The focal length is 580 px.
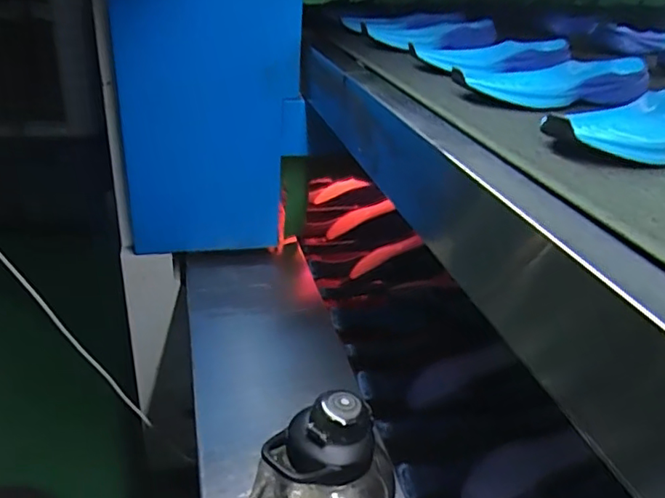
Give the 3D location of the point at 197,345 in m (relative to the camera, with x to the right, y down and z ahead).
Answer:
(-0.203, 0.146, 0.859)

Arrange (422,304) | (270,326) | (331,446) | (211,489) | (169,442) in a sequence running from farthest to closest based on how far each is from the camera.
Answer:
(169,442), (422,304), (270,326), (211,489), (331,446)

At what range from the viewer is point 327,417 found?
499 millimetres

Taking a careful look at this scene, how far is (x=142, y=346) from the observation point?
1.145 meters

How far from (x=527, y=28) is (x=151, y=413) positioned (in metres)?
1.162

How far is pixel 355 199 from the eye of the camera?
1346mm

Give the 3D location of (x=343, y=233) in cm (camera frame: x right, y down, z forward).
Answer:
(2.1, -3.3, 124.2)

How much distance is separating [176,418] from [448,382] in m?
0.600

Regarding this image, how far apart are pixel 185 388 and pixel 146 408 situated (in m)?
0.100

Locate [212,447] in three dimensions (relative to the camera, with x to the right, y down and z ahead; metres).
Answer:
(-0.151, 0.250, 0.718)

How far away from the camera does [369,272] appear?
1155 millimetres

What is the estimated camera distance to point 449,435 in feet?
2.669

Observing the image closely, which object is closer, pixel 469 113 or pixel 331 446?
pixel 331 446

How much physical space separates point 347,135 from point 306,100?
0.606ft

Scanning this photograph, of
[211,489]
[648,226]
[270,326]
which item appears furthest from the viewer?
[270,326]

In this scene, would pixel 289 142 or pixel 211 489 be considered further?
pixel 289 142

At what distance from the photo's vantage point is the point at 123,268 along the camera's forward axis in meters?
1.044

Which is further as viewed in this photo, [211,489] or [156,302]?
[156,302]

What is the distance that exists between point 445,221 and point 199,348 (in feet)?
1.354

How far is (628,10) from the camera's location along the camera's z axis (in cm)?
126.4

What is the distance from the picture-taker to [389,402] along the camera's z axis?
0.889 m

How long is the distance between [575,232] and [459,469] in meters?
0.457

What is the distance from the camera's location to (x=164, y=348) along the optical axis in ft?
3.723
